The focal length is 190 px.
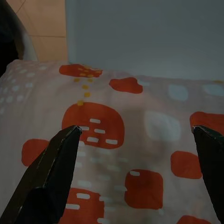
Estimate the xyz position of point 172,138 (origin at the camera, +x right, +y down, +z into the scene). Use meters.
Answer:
(0.087, 0.037, 0.267)

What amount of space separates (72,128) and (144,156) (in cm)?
17.6

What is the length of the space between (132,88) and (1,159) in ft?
0.716

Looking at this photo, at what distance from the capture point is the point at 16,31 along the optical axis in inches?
21.52

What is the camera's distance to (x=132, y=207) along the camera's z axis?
0.786 feet

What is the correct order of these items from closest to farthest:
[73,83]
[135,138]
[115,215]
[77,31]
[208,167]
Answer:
1. [208,167]
2. [115,215]
3. [135,138]
4. [73,83]
5. [77,31]

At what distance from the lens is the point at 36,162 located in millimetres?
78

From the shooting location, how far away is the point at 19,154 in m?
0.265

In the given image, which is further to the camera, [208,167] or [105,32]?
[105,32]

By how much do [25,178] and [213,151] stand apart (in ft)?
0.259

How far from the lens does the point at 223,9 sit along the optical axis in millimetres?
347

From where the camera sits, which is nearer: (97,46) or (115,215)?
(115,215)

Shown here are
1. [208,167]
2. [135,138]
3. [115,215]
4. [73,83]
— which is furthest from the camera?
[73,83]

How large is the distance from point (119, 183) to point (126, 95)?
0.420 feet

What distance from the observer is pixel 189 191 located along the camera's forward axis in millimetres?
247

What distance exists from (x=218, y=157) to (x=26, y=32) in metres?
0.653

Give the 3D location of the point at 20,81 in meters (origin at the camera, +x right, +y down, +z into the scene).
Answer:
(-0.148, -0.050, 0.319)

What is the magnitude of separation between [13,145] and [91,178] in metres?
0.120

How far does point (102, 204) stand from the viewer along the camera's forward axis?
23.8 cm

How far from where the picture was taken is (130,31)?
0.361 metres

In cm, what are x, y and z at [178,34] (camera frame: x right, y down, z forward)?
(13.1, -15.3, 36.9)

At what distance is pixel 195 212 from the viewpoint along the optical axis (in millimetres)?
241
